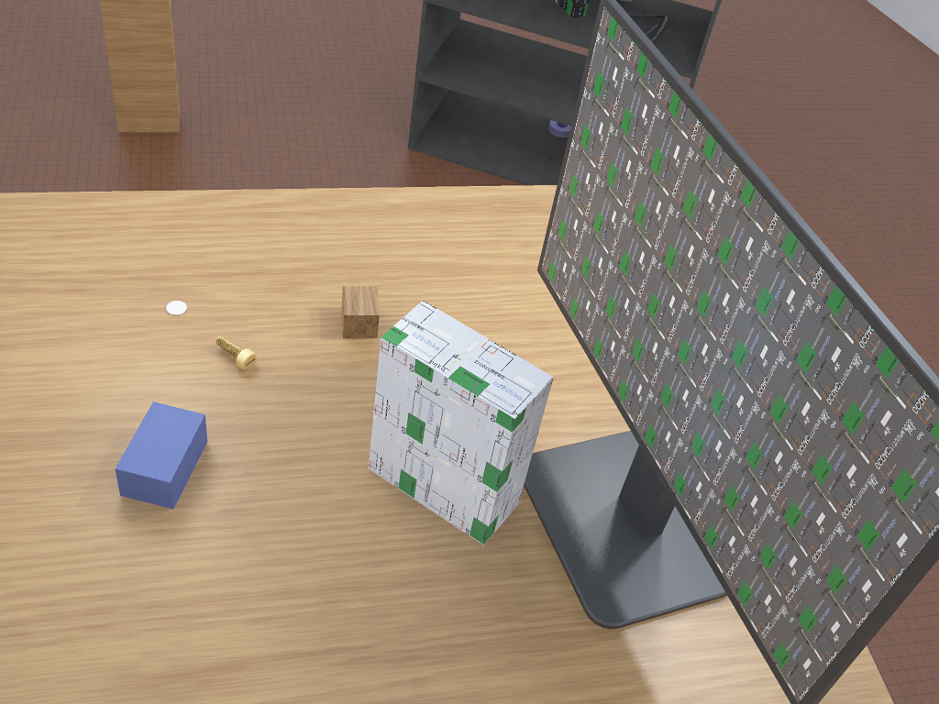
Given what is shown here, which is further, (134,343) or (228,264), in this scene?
(228,264)

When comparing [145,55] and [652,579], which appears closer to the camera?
[652,579]

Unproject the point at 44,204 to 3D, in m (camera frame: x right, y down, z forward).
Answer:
(-0.545, -0.189, 1.355)

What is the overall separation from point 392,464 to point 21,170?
180.8cm

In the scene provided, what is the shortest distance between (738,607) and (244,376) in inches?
23.50

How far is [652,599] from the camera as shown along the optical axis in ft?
3.47

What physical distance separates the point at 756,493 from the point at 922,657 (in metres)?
1.28

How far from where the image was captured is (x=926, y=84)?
10.975 feet

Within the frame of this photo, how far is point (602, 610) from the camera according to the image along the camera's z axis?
1043 millimetres

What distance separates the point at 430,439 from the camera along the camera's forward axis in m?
1.03

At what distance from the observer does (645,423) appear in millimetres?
1031

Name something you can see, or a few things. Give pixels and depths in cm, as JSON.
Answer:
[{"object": "monitor", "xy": [725, 388], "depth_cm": 88.6}, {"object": "block", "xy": [359, 312], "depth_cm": 124.1}]

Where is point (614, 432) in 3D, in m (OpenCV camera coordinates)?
(0.167, 0.092, 1.216)

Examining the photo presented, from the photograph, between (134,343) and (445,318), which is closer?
(445,318)

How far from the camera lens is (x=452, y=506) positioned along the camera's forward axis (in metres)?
1.08

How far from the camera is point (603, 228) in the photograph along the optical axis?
103.9cm

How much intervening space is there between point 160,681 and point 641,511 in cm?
49.6

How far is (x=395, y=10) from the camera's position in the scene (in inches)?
127.60
